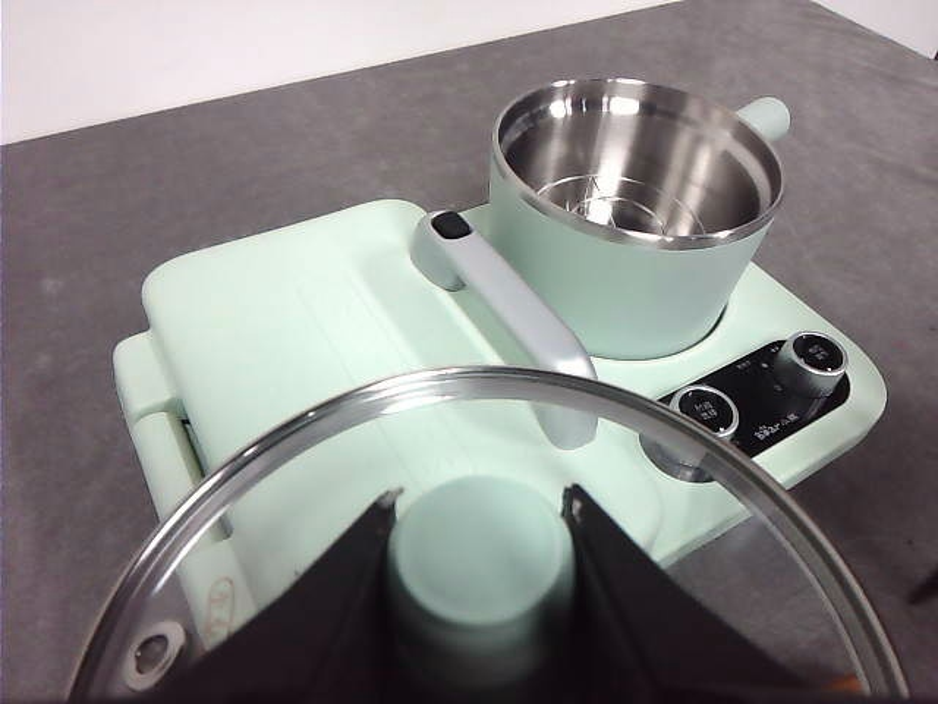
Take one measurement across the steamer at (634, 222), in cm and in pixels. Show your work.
Physical span ≈ 14.3 cm
Edges: (492, 164), (744, 267)
Apparent span = √((744 − 492)² + (267 − 164)²) = 272 px
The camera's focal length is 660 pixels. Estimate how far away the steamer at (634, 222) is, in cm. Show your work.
Distance = focal length × physical span ÷ apparent span = 660 × 14.3 ÷ 272 = 34.7 cm
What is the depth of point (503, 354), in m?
0.321
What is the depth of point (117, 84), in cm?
58.2
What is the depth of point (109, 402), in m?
0.400
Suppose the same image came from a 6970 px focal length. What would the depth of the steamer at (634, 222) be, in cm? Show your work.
Distance = focal length × physical span ÷ apparent span = 6970 × 14.3 ÷ 272 = 366.4 cm
